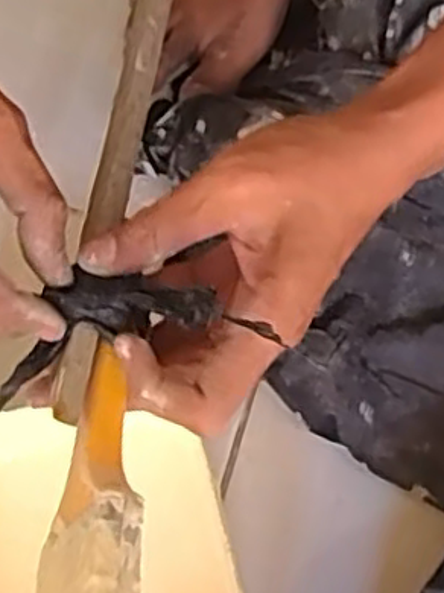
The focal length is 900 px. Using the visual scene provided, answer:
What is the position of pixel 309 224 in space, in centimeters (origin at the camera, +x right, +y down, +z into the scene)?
(3.0, -2.4, 30.8)

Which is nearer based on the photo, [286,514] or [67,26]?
[286,514]

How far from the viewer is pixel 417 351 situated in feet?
1.489

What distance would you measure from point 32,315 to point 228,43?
0.256 meters

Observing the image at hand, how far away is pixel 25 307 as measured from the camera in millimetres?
287

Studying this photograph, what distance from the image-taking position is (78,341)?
302 mm

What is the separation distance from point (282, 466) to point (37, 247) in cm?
20.0

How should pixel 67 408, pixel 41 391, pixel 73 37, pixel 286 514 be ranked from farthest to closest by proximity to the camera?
1. pixel 73 37
2. pixel 286 514
3. pixel 41 391
4. pixel 67 408

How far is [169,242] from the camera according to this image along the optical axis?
30.8 cm

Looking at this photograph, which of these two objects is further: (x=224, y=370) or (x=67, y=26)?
(x=67, y=26)

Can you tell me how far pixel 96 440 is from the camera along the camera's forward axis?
11.41 inches

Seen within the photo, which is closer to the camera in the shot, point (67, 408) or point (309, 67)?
point (67, 408)

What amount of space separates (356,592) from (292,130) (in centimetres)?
24.6

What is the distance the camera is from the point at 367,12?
1.630ft

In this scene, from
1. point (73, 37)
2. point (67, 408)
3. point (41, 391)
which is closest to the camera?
point (67, 408)

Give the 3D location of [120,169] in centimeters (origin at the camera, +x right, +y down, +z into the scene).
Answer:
(-3.8, -4.7, 34.3)

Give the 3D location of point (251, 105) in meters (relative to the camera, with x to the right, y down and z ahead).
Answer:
(0.016, -0.098, 0.475)

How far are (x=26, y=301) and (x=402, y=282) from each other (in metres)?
0.225

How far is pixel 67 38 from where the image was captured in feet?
1.705

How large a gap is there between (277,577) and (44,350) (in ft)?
0.662

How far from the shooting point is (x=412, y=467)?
441 mm

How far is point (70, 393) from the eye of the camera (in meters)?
0.293
